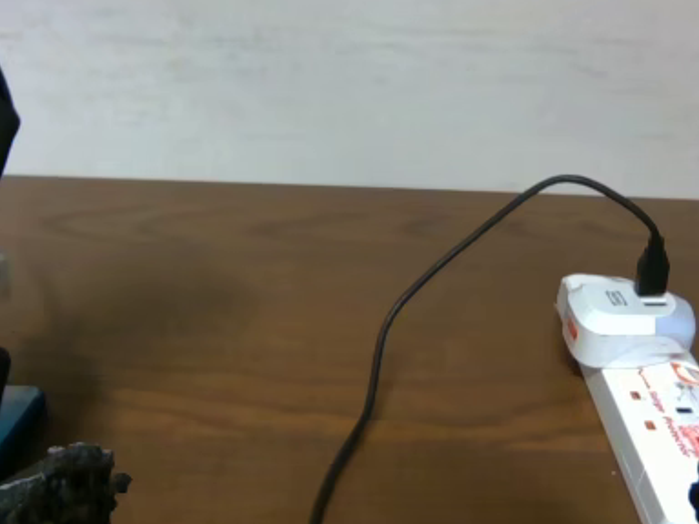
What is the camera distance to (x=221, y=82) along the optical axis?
22.99 inches

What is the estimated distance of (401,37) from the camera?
0.546 meters

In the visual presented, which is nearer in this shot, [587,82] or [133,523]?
[133,523]

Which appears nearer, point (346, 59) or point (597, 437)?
point (597, 437)

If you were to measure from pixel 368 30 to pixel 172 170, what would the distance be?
25.1cm

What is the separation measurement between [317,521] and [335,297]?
19.3 cm

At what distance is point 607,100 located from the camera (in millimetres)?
554

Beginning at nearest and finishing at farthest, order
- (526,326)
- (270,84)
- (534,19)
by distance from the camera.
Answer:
1. (526,326)
2. (534,19)
3. (270,84)

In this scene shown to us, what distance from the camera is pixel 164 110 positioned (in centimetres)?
60.3

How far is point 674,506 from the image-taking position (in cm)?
24.7

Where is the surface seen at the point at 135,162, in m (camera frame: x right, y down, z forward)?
(-0.222, -0.103, 0.635)

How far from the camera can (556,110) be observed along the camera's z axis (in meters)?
0.563

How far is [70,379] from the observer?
0.368 meters

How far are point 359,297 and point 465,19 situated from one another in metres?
0.280

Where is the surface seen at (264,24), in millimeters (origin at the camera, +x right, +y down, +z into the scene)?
(-76, -218, 553)

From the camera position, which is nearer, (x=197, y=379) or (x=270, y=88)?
(x=197, y=379)

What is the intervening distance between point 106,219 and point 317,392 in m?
0.315

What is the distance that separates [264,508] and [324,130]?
15.82 inches

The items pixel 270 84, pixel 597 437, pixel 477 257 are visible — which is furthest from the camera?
pixel 270 84

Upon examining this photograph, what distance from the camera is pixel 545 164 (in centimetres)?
59.1

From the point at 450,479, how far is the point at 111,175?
0.505 metres

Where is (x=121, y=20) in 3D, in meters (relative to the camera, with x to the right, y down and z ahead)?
(-0.210, -0.223, 0.566)

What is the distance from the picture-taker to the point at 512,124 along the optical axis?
575mm
